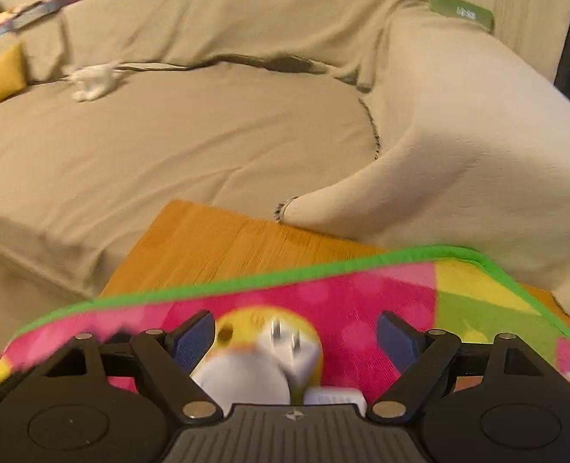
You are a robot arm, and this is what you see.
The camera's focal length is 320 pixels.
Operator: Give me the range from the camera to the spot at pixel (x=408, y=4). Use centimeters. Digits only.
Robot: 54.9
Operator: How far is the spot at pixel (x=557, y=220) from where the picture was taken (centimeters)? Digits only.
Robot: 18.6
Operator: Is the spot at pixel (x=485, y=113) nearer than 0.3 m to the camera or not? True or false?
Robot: True
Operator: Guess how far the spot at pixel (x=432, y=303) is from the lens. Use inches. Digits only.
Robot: 8.9
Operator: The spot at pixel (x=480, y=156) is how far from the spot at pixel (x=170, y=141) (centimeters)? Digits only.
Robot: 45.9
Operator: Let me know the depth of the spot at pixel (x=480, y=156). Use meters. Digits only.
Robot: 0.185
